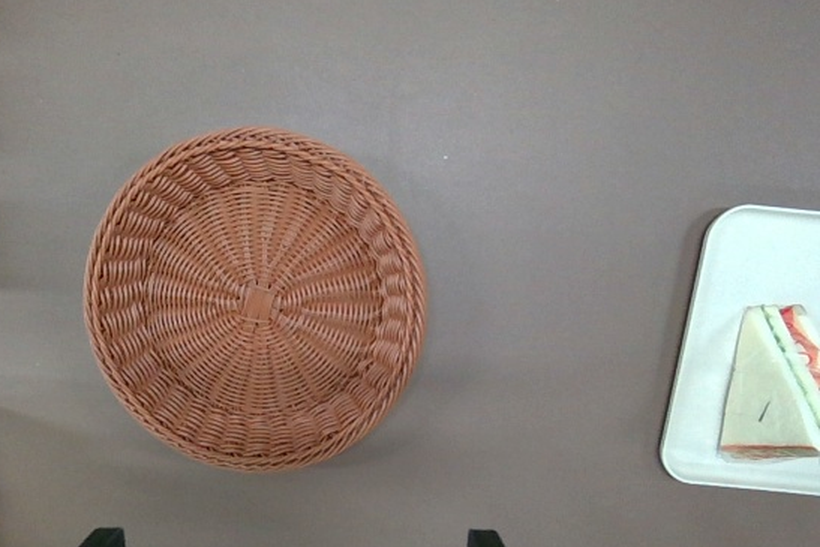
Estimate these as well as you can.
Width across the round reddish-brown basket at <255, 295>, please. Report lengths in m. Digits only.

0.289

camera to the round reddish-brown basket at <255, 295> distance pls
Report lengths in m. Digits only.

0.535

